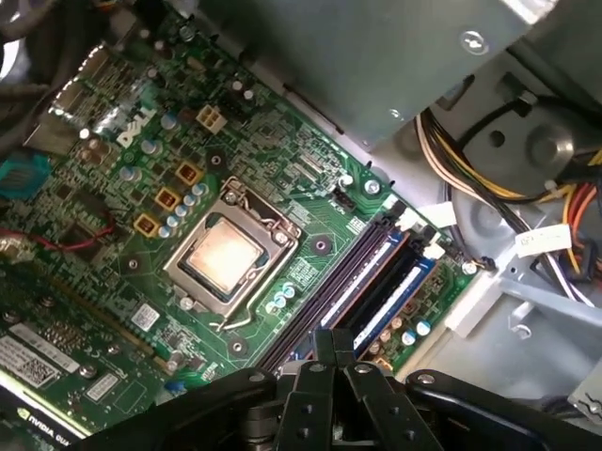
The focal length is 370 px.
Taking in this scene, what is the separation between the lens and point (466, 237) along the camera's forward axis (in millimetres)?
221

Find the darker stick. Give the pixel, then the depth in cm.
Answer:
(378,287), 19.1 cm

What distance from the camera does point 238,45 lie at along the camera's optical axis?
0.674ft

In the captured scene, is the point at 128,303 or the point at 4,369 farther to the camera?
the point at 128,303

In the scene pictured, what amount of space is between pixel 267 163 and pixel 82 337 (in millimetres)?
128

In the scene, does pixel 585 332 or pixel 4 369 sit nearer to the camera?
pixel 4 369

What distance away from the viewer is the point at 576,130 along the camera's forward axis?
0.217 m

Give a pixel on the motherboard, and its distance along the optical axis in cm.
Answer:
(114,283), 20.9 cm

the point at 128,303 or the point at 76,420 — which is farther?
the point at 128,303

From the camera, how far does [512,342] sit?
0.232 m

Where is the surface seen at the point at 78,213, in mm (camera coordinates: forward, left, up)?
(206, 125, 9)

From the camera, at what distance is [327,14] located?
0.368 ft

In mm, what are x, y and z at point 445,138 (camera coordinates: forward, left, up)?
(201, -78, 49)

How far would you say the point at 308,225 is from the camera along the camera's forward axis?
209 mm

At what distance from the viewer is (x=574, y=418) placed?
210mm

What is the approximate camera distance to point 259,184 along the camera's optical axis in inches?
8.16

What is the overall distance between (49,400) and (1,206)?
0.120 m

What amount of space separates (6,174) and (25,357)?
0.296 feet

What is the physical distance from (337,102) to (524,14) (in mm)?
118
